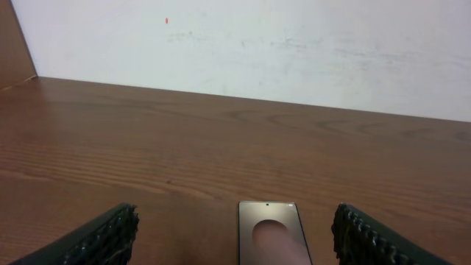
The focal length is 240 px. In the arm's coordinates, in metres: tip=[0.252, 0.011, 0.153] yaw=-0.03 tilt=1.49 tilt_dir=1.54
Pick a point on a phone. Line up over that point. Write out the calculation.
Phone: pixel (272, 239)
Spot straight below the gripper: below the image
Error right in the image ≈ 0.056 m
Error up in the image ≈ 0.109 m
Image right, in the arm's axes = (cos(yaw), sin(yaw)) = (cos(-0.03), sin(-0.03)) = (1.000, -0.030)
Image up, in the arm's axes = (-sin(yaw), cos(yaw)) = (0.030, 1.000)
Move = error right * image right + error up * image up = 0.056 * (1.000, -0.030) + 0.109 * (0.030, 1.000) = (0.059, 0.107) m
New position = tip + move = (0.252, 0.011) + (0.059, 0.107) = (0.311, 0.118) m
Distance to move = sqrt(0.059^2 + 0.107^2) = 0.122 m
Lined up before moving (within 0.02 m)? 0.122 >= 0.02, so no
